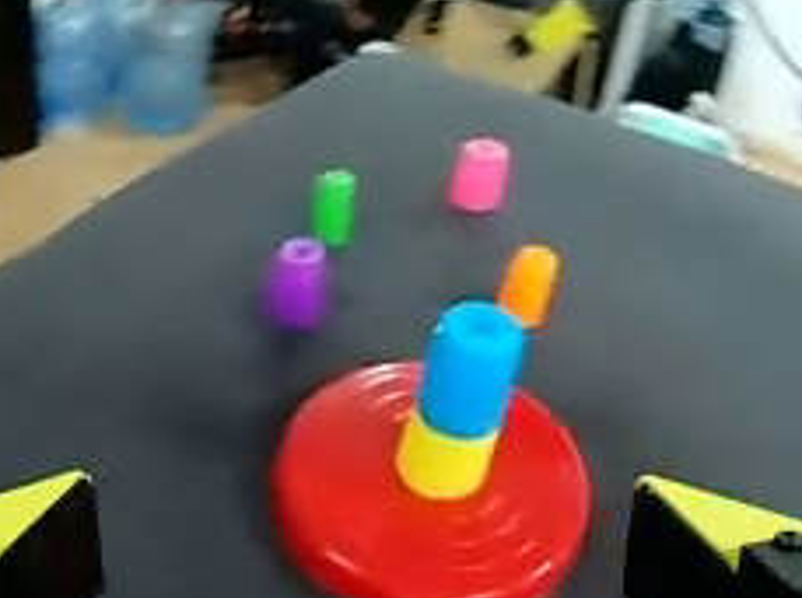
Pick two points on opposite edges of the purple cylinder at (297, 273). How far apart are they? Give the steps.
Physical size ≈ 5.8 cm
Endpoints: (297, 239), (297, 326)
Size in pixels = 326 - 239 = 87 px
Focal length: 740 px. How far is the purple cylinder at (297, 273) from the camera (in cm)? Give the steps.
Depth = focal length * physical size / size in pixels = 740 * 5.8 / 87 = 49.3 cm
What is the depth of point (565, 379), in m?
0.487
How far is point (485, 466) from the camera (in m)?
0.360
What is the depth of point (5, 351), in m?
0.427
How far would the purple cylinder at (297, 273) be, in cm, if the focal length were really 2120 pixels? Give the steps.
Depth = focal length * physical size / size in pixels = 2120 * 5.8 / 87 = 141.3 cm
